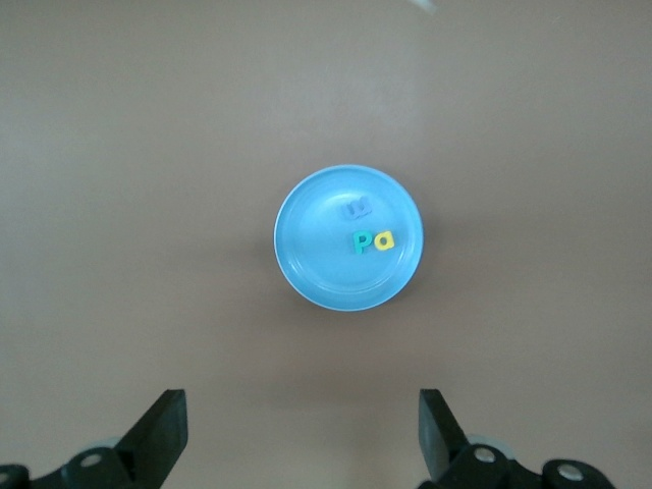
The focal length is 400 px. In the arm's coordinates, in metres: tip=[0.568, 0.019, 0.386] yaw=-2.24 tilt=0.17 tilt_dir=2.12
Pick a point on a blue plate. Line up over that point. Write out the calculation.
Blue plate: pixel (349, 229)
Where the gripper would land: (338, 223)
Offset right in the picture ≈ 0.015 m
Offset up in the picture ≈ -0.008 m
Picture right, in the arm's axes = (cos(yaw), sin(yaw)) = (cos(-2.24), sin(-2.24)) = (-0.620, -0.784)
Picture up, in the arm's axes = (-sin(yaw), cos(yaw)) = (0.784, -0.620)
Move = offset right · picture right + offset up · picture up = 0.015 · (-0.620, -0.784) + (-0.008) · (0.784, -0.620) = (-0.016, -0.007) m
New position = tip + move = (0.568, 0.019) + (-0.016, -0.007) = (0.552, 0.012) m
Distance to move = √((-0.016)² + (-0.007)²) = 0.017 m
Lined up to begin with (within 0.02 m)? 0.017 < 0.02, so yes
